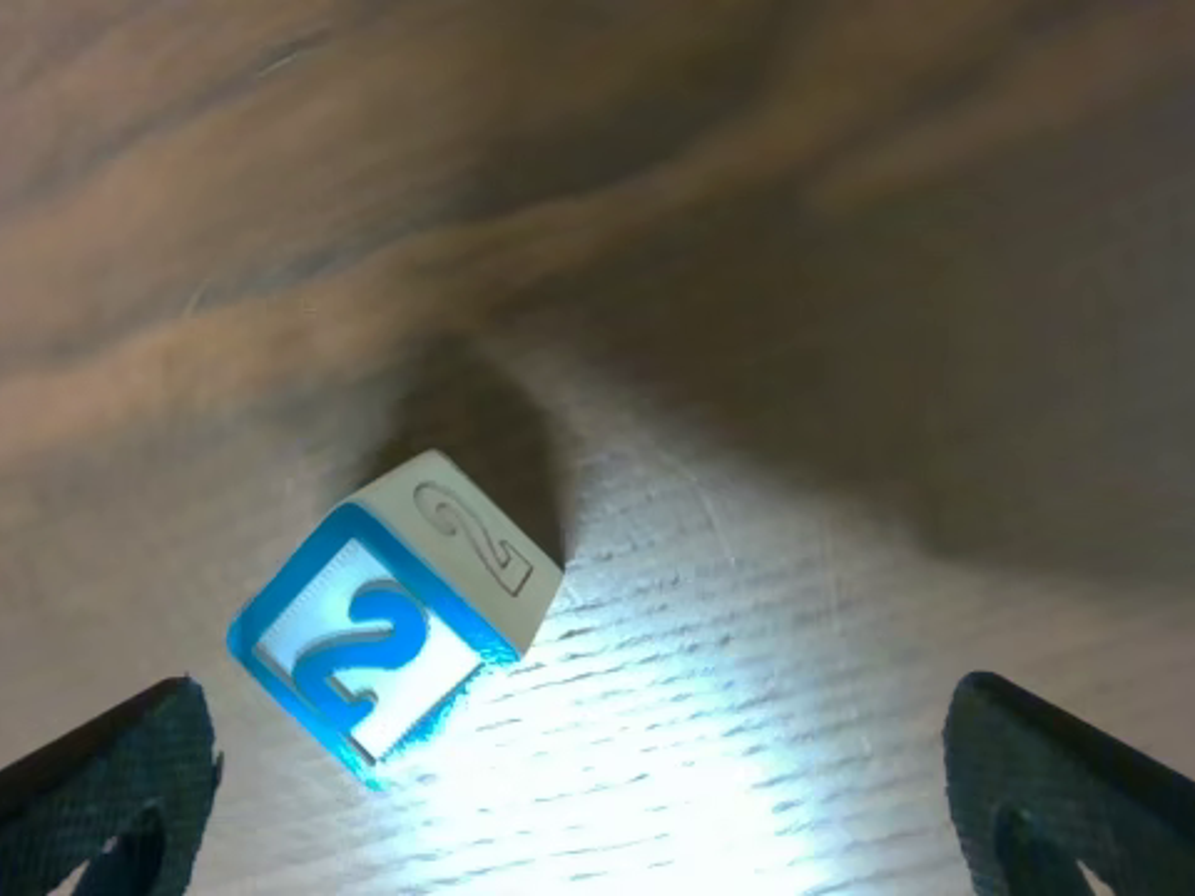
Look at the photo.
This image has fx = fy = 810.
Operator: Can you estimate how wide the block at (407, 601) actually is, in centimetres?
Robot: 2.6 cm
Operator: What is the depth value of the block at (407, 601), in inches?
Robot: 3.8 in
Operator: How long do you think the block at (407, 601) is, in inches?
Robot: 1.5 in
